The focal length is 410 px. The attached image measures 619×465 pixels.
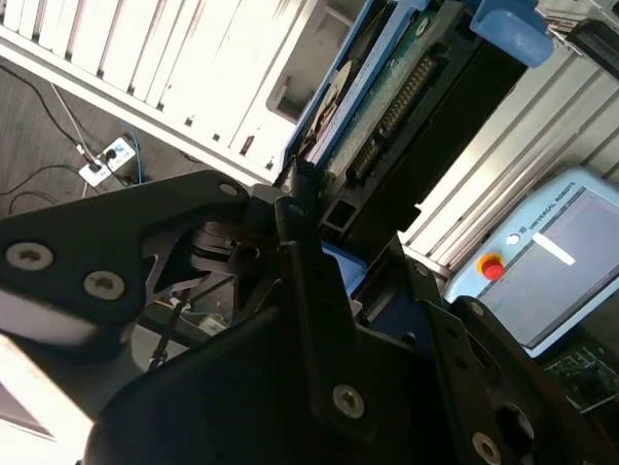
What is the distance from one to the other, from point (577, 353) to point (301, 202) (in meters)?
2.08

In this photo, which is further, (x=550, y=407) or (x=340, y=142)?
(x=340, y=142)

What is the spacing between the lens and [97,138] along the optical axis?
4.681ft

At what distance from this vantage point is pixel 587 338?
1.80 metres

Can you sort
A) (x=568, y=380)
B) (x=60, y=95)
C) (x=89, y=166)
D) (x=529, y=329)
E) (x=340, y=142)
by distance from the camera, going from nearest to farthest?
(x=340, y=142), (x=529, y=329), (x=60, y=95), (x=89, y=166), (x=568, y=380)

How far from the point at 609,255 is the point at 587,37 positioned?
37.8 centimetres

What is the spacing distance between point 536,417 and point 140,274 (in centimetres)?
9.1

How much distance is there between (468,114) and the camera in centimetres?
10.8

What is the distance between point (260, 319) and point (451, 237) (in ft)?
1.89

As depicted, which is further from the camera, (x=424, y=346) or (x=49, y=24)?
(x=49, y=24)

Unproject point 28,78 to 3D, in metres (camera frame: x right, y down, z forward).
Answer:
(-0.931, -0.509, 1.331)

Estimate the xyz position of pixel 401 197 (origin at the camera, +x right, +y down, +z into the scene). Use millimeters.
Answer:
(27, -11, 121)

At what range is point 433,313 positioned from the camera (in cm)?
10.0

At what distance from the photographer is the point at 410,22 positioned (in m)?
0.13

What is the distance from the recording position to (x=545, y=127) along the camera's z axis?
519 mm

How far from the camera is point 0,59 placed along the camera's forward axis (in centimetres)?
130.1

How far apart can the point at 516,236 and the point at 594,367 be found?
1696mm

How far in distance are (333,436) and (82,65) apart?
0.57m

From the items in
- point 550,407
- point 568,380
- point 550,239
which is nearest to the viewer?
point 550,407

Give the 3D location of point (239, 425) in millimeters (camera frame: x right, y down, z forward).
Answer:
(-11, 29, 62)

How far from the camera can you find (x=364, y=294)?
13.3 centimetres

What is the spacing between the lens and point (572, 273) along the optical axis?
599mm

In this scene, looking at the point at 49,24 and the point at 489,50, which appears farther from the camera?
the point at 49,24
